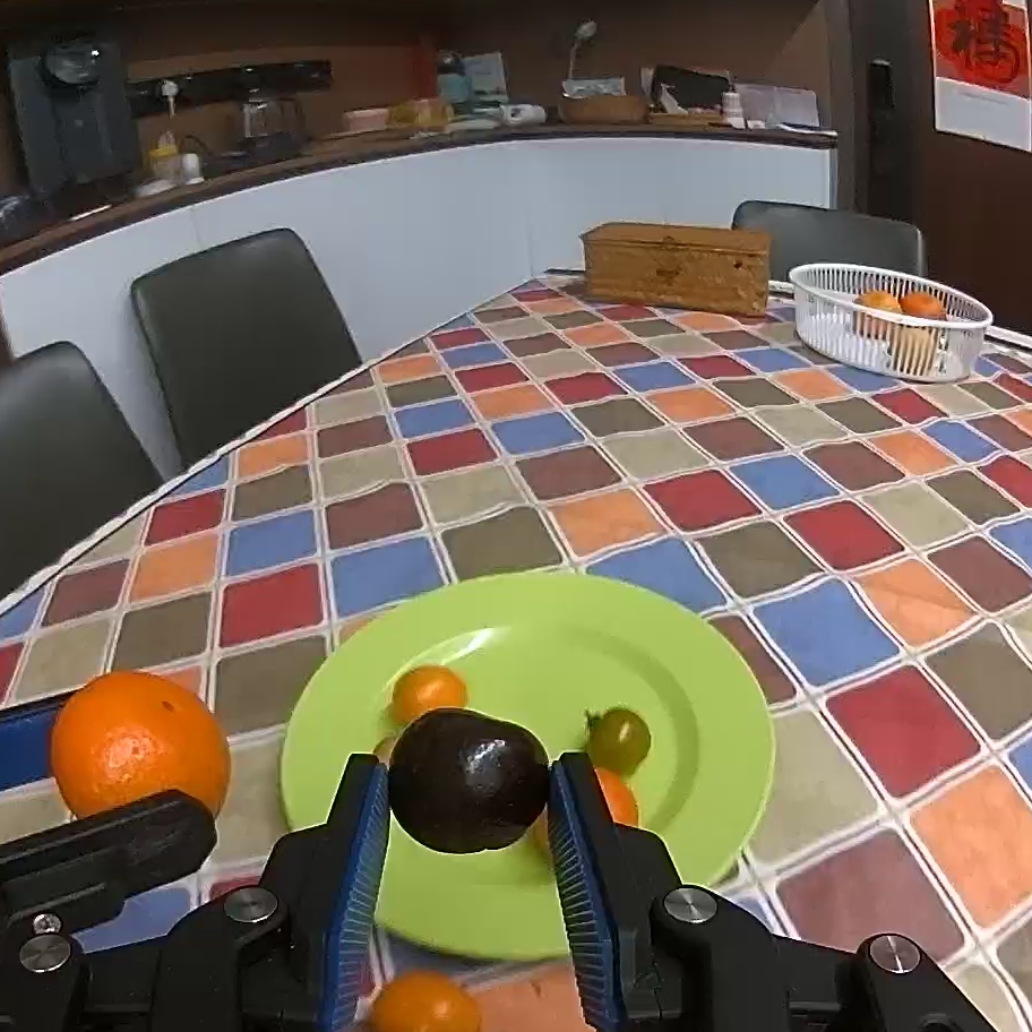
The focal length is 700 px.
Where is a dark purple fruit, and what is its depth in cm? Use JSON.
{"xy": [466, 777], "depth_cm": 11.8}
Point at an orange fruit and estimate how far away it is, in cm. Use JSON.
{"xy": [127, 737], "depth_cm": 12.3}
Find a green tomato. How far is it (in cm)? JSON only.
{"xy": [617, 737], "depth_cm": 28.8}
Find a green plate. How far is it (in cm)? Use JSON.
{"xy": [542, 651], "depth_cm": 36.2}
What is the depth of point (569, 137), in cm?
169.4
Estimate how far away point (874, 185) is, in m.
1.658
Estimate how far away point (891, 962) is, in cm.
6.3
